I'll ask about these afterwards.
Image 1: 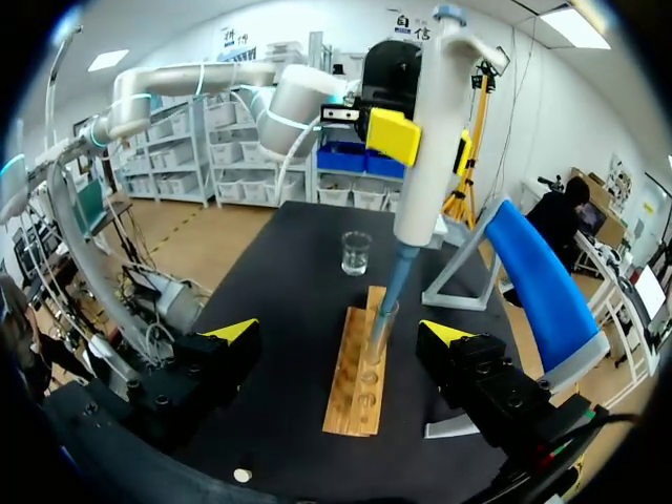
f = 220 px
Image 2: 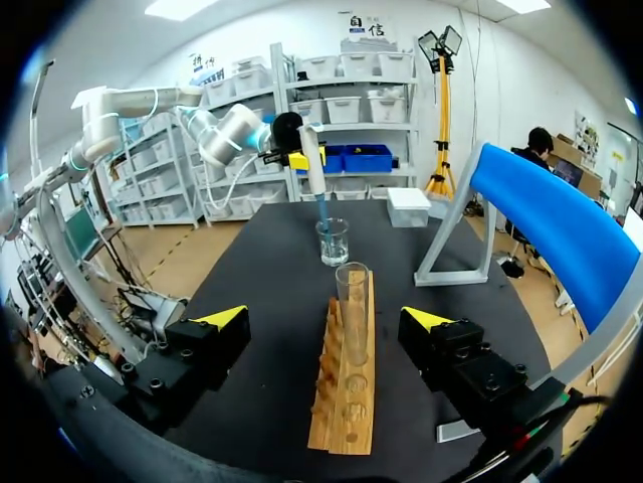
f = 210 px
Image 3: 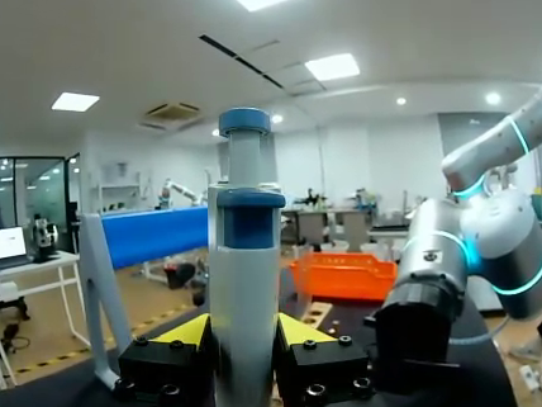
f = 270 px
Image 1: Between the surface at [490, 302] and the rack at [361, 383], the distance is 40.3 cm.
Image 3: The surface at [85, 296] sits 28.1 cm from the camera.
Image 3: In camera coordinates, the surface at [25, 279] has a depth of 259.2 cm.
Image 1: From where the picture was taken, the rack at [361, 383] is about 23.5 cm away.
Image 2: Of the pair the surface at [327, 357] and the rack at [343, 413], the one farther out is the surface at [327, 357].
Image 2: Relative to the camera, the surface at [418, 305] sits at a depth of 32.9 cm.
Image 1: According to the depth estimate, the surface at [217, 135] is 223.3 cm from the camera.
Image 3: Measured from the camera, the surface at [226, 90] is 362.0 cm away.
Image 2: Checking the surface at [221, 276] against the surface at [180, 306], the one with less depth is the surface at [221, 276].
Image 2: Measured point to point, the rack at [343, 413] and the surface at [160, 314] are 115.5 cm apart.
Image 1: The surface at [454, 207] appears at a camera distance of 172.7 cm.
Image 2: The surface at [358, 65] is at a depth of 131.8 cm.
